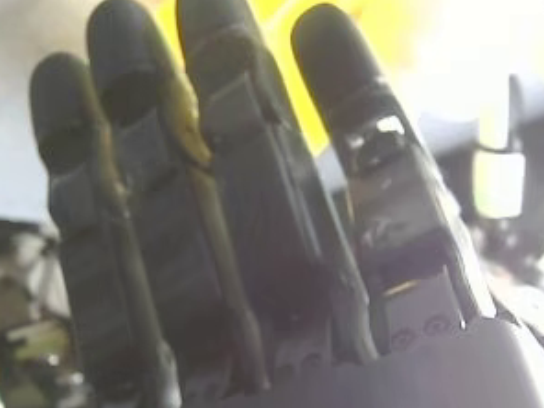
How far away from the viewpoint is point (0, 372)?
3.021 feet

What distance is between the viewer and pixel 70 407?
3.021 ft

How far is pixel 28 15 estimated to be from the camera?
0.214 metres

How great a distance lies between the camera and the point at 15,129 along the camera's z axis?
0.947 feet

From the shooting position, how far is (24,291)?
0.933 metres
